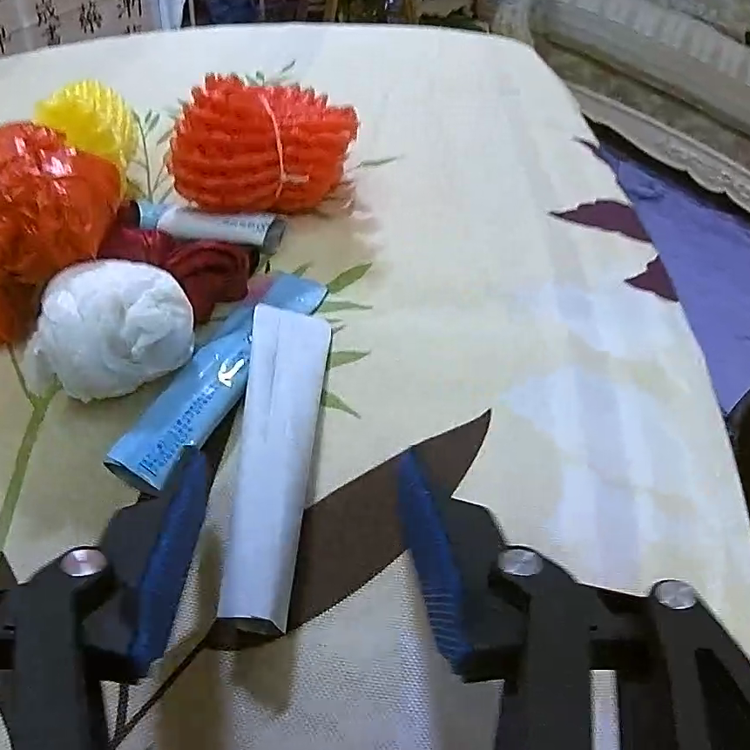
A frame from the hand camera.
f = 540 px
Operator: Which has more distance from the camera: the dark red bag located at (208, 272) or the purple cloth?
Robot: Comparing how far the purple cloth and the dark red bag located at (208, 272) are from the camera, the farther is the purple cloth.
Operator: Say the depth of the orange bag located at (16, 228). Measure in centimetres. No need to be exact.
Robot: In camera coordinates, the orange bag located at (16, 228) has a depth of 13 cm.
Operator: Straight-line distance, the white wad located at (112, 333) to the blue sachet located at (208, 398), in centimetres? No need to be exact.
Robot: The vector from the white wad to the blue sachet has a length of 3 cm.
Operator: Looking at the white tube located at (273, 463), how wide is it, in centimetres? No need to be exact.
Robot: The estimated width of the white tube located at (273, 463) is 2 cm.
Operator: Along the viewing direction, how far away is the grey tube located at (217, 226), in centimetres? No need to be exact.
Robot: In camera coordinates, the grey tube located at (217, 226) has a depth of 18 cm.
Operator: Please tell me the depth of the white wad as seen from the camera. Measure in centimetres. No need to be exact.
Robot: The distance from the camera to the white wad comes out to 13 cm.
